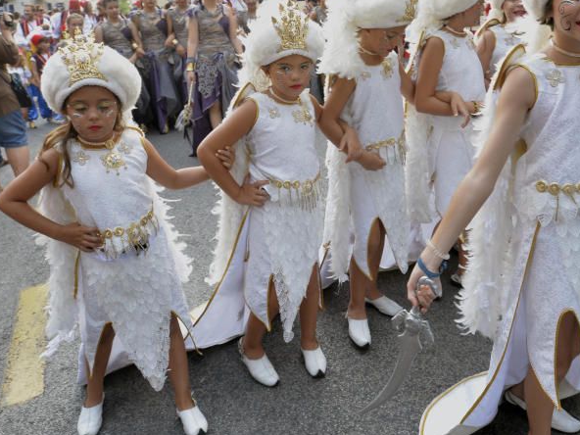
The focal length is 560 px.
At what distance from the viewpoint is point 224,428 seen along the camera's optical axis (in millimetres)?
2728

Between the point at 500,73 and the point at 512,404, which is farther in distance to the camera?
the point at 512,404

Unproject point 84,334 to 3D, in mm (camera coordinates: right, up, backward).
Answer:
(-923, -528, -2782)

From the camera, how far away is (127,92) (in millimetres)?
2529

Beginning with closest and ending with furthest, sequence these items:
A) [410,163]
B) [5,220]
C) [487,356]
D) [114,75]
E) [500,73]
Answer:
[500,73] → [114,75] → [487,356] → [410,163] → [5,220]

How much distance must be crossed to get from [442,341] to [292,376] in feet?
2.81

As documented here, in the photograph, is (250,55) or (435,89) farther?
(435,89)

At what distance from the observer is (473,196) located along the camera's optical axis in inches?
72.8

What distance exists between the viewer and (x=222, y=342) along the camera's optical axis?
334 centimetres

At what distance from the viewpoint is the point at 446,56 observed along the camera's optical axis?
10.7 feet

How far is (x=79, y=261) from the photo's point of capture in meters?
2.69

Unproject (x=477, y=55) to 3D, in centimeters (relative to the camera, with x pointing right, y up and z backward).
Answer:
(121, 104, -344)

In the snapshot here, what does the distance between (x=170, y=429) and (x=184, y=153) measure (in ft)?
17.4

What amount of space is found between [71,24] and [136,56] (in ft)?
6.68

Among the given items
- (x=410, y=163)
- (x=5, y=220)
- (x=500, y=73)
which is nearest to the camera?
(x=500, y=73)

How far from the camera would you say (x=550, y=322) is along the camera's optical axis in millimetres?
1981

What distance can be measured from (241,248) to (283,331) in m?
0.61

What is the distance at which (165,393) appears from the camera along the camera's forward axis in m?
3.05

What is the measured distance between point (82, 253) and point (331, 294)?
1726 mm

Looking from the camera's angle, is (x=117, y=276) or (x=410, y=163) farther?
(x=410, y=163)

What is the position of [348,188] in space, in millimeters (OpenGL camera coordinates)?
(343, 170, -3248)

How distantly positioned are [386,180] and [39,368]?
7.17 ft

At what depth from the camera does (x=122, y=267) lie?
2601 mm
